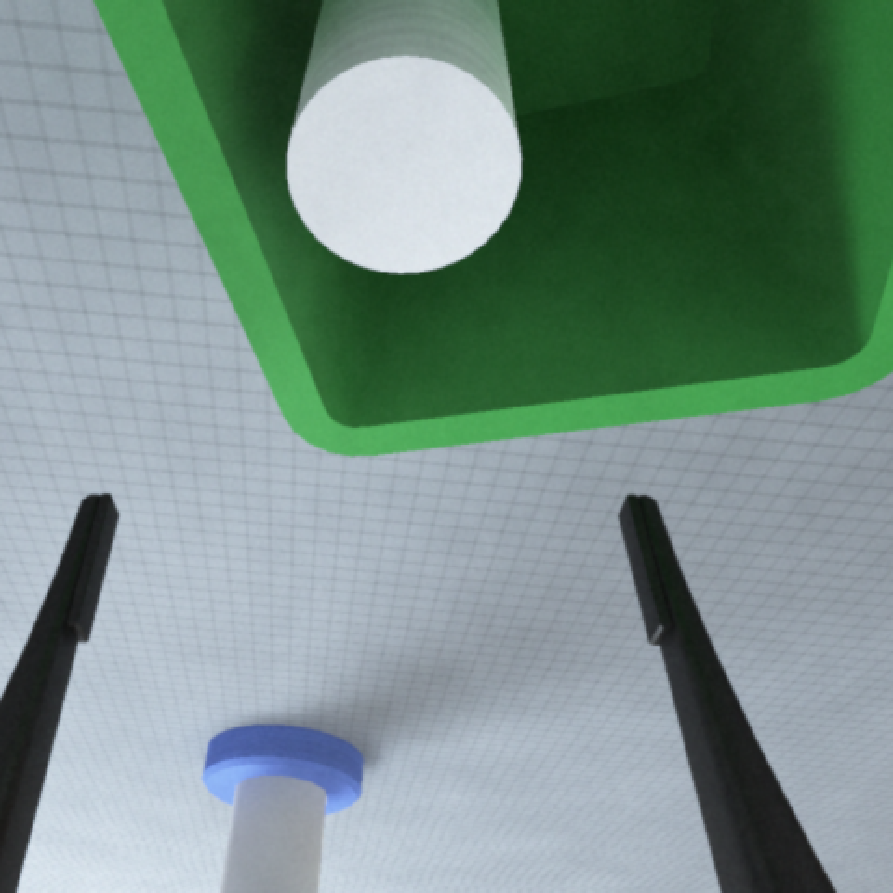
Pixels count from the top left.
In the pointing direction, the distance still to close between the jaws and the point at (x=239, y=10) is 17 millimetres.
Measured at the fingertips, my distance to the cylinder at (x=404, y=133) is 81 millimetres.
Distance from the fingertips to the point at (x=205, y=272): 90 millimetres.
Lining my fingers up with the point at (x=239, y=10) takes a sideways move of 17 millimetres to the left.
